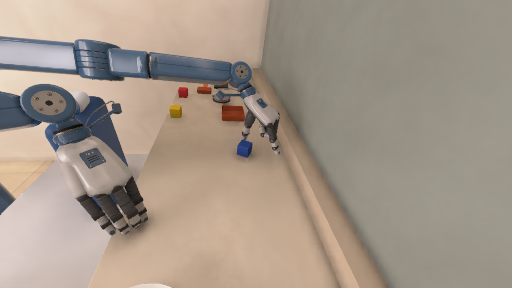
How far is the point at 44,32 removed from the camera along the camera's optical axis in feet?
4.267

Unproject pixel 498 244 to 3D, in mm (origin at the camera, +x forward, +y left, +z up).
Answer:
(246, -313, -130)

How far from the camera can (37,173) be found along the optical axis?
1.752 metres

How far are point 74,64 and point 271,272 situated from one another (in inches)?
30.82

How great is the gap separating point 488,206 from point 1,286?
100.8 centimetres

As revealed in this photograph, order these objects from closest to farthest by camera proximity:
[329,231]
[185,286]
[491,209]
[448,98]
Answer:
[491,209] → [448,98] → [185,286] → [329,231]

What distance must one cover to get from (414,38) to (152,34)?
5.255ft

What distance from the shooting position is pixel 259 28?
1478mm

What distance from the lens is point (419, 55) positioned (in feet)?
1.134

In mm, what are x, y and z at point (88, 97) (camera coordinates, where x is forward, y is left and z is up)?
(559, 491, 136)

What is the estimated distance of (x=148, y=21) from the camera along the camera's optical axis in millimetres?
1349

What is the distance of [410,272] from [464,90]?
32.9 centimetres

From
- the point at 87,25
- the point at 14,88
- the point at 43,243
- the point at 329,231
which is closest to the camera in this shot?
the point at 329,231

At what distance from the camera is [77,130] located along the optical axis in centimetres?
41.3

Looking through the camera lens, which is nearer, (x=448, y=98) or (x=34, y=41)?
(x=448, y=98)

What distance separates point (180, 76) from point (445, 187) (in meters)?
0.689

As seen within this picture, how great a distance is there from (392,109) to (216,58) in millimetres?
1454

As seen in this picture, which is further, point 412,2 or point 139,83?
point 139,83

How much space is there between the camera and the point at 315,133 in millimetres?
712

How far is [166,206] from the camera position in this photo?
0.565 meters

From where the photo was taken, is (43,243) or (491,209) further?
(43,243)

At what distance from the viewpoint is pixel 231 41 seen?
150.3cm

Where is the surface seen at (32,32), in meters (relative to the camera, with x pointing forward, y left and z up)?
(1.291, 1.512, 0.754)
